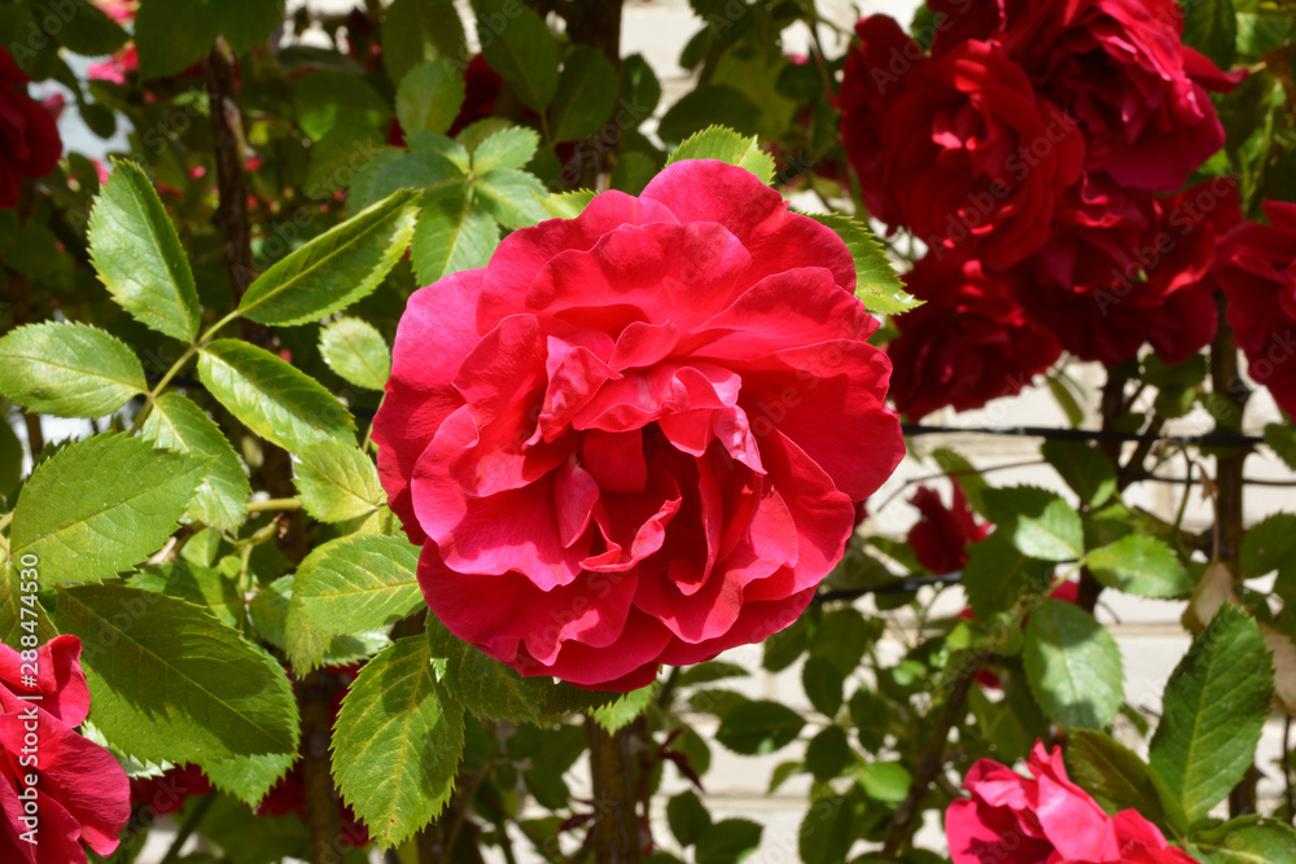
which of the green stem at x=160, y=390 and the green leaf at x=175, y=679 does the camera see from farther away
the green stem
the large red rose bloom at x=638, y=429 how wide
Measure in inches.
~3.6 inches
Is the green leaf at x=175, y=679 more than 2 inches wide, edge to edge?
nope
